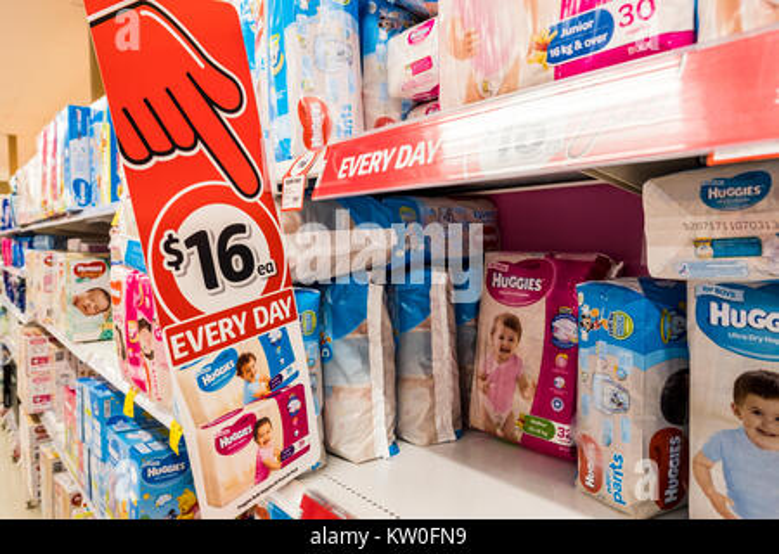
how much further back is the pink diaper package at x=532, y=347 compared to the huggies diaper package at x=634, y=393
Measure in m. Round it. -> ~0.3 m
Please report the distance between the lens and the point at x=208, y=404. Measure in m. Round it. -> ~1.0 m
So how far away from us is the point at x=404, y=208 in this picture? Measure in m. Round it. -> ~1.3 m
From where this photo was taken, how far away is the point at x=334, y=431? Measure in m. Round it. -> ~1.3 m
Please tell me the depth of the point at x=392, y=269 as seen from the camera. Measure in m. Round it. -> ~1.4 m
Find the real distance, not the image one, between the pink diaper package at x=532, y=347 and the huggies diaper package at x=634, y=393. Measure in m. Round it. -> ~0.3 m
